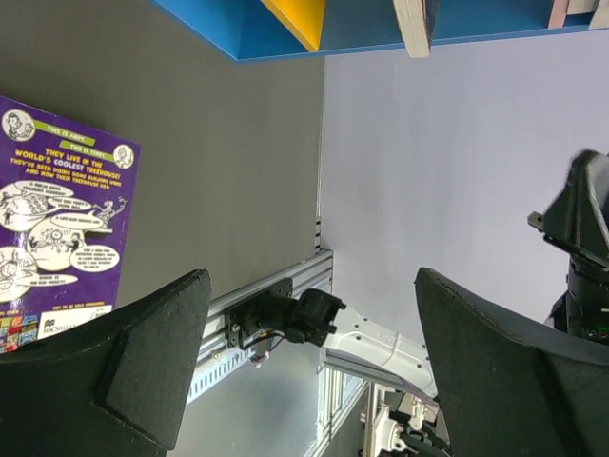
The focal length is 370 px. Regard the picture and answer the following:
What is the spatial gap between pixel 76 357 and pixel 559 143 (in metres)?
0.821

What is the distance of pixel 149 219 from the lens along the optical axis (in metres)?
0.448

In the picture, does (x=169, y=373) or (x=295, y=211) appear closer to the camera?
(x=169, y=373)

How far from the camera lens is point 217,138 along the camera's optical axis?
0.535m

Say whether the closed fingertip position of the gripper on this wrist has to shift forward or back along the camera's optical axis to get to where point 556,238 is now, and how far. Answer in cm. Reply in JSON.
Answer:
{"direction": "forward", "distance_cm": 13.5}

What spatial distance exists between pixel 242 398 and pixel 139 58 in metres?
0.564

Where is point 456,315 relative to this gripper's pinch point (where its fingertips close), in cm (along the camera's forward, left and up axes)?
(-4.4, -4.1, -0.5)

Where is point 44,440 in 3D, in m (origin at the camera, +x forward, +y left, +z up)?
(0.063, 0.045, -0.036)

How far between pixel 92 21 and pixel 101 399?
40.9 centimetres

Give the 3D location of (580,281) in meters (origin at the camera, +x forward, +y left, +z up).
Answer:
(0.340, -0.251, -0.048)

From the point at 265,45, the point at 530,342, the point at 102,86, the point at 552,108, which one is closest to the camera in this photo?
the point at 530,342

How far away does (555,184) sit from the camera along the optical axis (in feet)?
2.299

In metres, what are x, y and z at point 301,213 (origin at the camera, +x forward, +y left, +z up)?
(0.786, 0.017, 0.032)

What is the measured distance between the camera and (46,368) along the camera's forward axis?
59 mm

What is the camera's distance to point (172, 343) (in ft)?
0.359

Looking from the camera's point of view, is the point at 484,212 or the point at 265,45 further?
the point at 484,212

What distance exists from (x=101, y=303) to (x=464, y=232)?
0.693 meters

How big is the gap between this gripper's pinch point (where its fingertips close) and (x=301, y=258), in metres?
0.663

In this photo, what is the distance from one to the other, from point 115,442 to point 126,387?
0.011 meters

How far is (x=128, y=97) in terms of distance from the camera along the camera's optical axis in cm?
40.3

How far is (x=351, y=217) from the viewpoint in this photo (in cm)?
90.9

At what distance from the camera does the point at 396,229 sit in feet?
2.831

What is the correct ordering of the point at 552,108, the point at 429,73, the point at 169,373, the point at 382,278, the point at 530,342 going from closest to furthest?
the point at 530,342
the point at 169,373
the point at 552,108
the point at 429,73
the point at 382,278

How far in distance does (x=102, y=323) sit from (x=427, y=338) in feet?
0.341

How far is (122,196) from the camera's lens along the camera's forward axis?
1.197ft

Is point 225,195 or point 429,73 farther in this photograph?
point 429,73

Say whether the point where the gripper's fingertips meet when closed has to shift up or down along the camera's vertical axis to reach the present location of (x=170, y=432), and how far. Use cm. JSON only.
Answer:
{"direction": "down", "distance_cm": 4.1}
